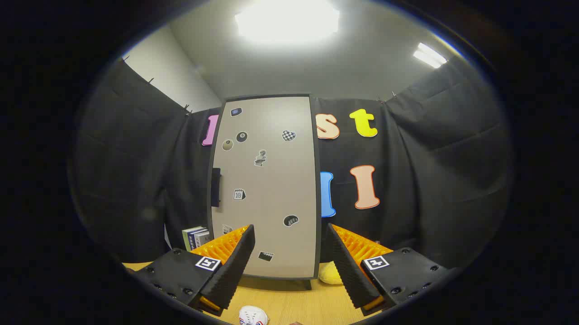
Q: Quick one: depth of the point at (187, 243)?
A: 49.9 centimetres.
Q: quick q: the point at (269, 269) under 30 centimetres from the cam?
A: No.
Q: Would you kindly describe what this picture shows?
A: A wide-angle view past two black and orange gripper fingers shows a pale door-like panel dotted with stickers, with colourful letters on dark curtains behind it and a ball on the wooden surface below.
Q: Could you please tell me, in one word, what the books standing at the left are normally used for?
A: Reading
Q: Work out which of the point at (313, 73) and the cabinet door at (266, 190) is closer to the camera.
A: The cabinet door at (266, 190).
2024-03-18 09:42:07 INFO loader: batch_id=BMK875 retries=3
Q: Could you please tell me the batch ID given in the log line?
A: The batch ID is BMK875.
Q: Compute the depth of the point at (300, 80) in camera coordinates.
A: 221.5 centimetres.
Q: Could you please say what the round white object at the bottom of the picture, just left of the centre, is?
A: A white ball with red markings
